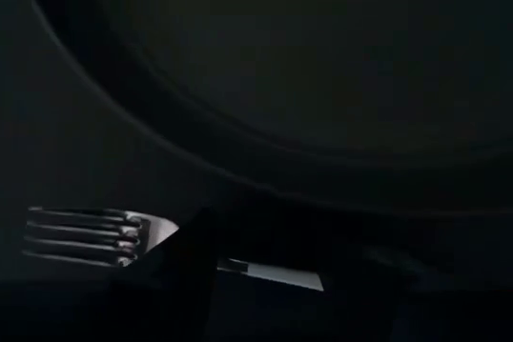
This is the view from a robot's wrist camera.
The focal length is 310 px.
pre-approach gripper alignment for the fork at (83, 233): 73 millimetres to the left; 8 millimetres down.
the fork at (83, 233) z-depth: 121 millimetres.
